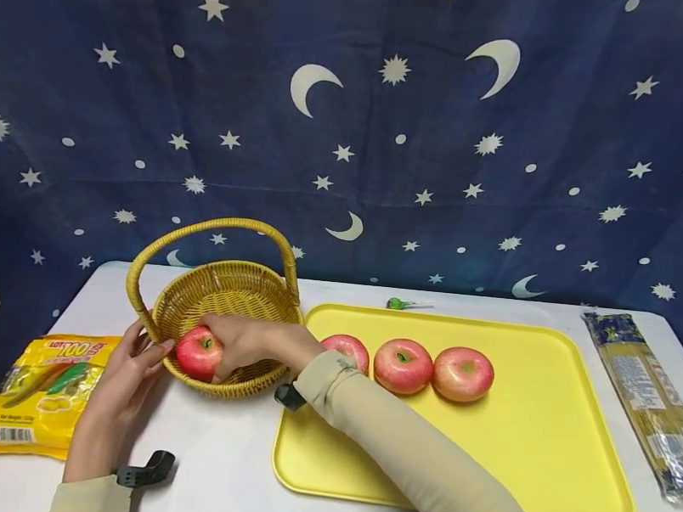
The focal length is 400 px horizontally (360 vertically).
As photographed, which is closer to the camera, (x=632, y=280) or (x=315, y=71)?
(x=315, y=71)

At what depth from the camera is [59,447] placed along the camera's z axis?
1.432 feet

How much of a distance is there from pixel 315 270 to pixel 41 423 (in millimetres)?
447

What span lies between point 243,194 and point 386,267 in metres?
0.278

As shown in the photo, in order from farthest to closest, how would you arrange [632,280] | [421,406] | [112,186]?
[632,280] → [112,186] → [421,406]

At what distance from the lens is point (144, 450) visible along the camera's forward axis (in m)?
0.481

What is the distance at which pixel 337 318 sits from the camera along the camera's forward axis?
60.9 cm

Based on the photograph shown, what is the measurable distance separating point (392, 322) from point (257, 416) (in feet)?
0.820

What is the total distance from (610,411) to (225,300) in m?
0.601

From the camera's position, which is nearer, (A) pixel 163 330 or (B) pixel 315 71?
(B) pixel 315 71

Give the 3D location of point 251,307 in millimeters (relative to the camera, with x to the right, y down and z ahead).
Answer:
(-150, 96, 653)

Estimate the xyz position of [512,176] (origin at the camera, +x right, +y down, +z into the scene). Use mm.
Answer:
(240, -124, 572)

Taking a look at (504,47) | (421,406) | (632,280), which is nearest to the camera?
(504,47)

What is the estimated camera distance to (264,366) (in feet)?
1.898

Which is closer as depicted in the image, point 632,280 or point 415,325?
point 415,325

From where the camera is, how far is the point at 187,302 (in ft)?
2.080

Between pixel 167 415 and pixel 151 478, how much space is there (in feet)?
0.331

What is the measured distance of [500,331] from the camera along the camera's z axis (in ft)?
2.089

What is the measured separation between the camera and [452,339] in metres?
0.607

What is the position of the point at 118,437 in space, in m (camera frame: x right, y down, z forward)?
(-0.259, 0.235, 0.443)

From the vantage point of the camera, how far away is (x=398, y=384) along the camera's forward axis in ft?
1.684

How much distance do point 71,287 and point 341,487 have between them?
1.796 ft

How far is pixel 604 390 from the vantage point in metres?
0.572
